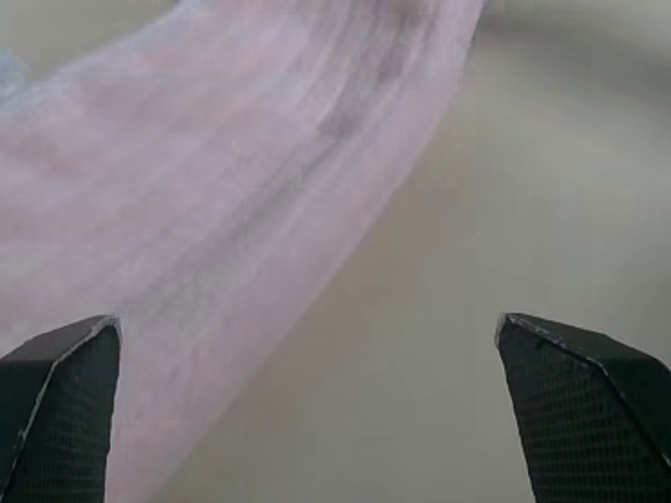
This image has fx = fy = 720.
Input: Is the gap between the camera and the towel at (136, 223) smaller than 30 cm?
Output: yes
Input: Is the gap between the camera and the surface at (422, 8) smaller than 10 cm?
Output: no
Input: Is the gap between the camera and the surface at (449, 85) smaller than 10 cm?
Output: no
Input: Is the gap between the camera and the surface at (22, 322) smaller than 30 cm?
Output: yes
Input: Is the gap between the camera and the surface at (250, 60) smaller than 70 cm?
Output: yes
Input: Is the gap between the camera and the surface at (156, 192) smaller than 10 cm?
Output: no
